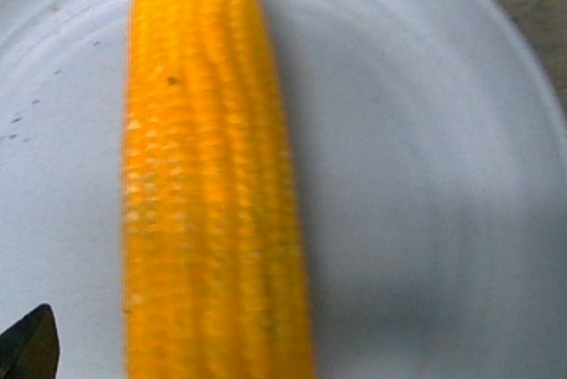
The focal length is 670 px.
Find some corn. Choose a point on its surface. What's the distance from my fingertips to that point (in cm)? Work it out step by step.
Where the fingertips would meet: at (319, 322), depth ≈ 10.0 cm
Corn: at (219, 356), depth ≈ 16.3 cm
Forward = object depth - fingertip depth = 16.3 - 10.0 = 6.3 cm
Right of the fingertips ≈ -1.9 cm
Down from the fingertips ≈ 2.2 cm
Total distance = √(forward² + right² + down²) = √(6.3² + (-1.9)² + 2.2²) = 6.9 cm
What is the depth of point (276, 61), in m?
0.220
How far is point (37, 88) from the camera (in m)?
0.225
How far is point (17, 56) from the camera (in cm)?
22.4
